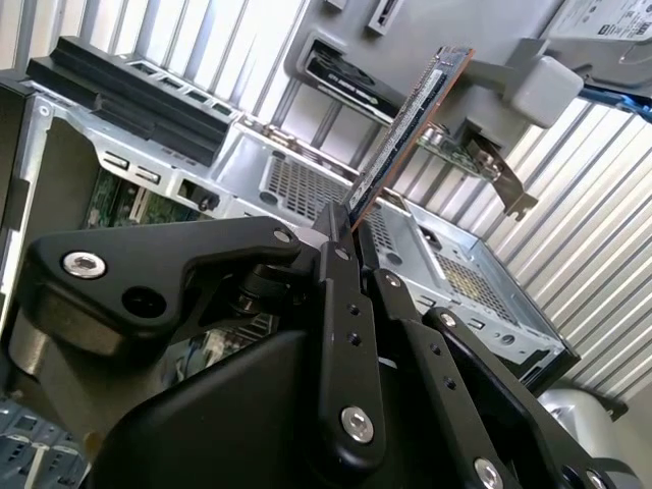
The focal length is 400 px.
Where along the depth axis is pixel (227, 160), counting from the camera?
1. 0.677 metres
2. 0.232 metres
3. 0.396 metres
2
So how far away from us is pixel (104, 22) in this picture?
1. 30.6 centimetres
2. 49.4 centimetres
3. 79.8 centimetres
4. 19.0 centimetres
1
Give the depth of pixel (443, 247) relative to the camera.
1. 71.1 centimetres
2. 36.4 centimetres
2
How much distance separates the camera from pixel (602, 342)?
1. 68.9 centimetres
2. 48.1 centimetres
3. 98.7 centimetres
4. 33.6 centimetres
2
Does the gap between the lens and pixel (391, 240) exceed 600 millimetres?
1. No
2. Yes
1
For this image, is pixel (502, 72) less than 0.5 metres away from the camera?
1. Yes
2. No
1
